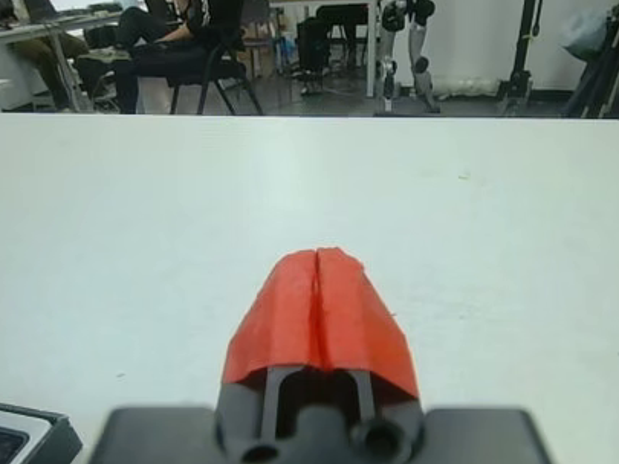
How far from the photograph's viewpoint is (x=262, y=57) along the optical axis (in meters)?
3.341

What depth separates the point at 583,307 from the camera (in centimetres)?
25.5

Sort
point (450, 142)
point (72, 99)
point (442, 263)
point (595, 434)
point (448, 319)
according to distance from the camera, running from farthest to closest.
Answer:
point (72, 99) > point (450, 142) > point (442, 263) > point (448, 319) > point (595, 434)

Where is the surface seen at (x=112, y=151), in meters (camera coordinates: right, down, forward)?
(-0.247, -0.098, 0.597)

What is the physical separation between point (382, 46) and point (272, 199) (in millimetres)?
2670

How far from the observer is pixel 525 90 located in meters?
2.744

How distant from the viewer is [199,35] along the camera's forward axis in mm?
2422

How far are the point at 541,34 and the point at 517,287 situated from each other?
9.529 ft

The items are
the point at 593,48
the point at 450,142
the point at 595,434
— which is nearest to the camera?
the point at 595,434

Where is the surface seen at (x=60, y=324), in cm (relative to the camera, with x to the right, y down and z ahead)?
(-15.1, 5.6, 27.3)

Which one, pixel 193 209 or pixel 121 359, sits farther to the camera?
pixel 193 209

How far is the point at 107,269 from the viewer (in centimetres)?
32.9

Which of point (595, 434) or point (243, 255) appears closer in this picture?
point (595, 434)

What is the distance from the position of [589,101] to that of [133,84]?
7.486ft

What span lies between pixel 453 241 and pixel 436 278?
0.175 feet

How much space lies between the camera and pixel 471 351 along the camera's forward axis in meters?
0.228

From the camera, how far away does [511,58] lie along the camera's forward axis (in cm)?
279.9

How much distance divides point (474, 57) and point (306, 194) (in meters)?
2.781

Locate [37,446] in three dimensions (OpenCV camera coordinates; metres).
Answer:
(-0.107, 0.084, 0.169)

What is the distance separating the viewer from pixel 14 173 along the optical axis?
0.541m

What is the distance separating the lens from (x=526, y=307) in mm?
259

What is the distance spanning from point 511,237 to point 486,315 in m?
0.102

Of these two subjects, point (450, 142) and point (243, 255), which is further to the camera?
point (450, 142)
